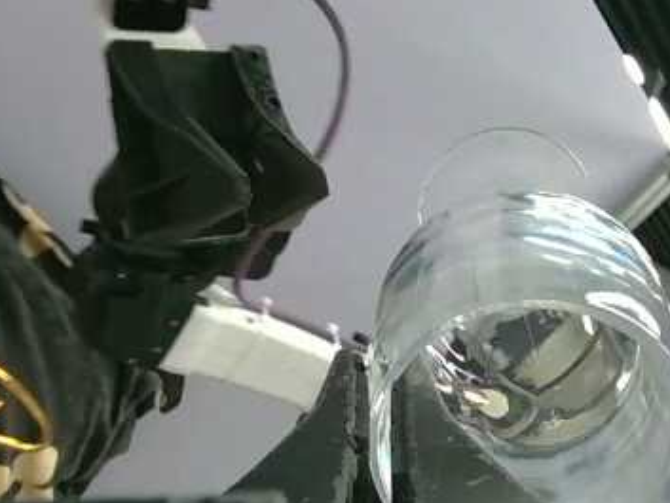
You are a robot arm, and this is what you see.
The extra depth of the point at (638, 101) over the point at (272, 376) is 17.5 inches.
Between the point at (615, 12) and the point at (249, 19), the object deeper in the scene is the point at (615, 12).
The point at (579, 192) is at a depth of 39.5 inches.
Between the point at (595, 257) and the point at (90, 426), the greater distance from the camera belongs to the point at (90, 426).
